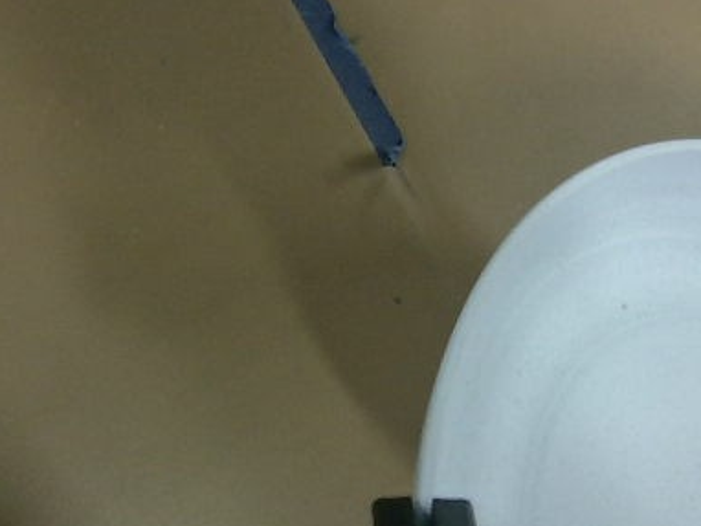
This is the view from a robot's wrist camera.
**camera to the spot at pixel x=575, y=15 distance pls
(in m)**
0.278 m.

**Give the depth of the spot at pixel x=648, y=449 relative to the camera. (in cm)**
19.8 cm.

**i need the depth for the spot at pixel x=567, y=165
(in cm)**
27.9 cm.

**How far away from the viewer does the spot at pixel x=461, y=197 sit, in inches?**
10.4 in.

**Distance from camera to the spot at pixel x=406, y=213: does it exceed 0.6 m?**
No.

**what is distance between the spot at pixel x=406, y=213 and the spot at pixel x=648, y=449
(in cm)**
9.9 cm.

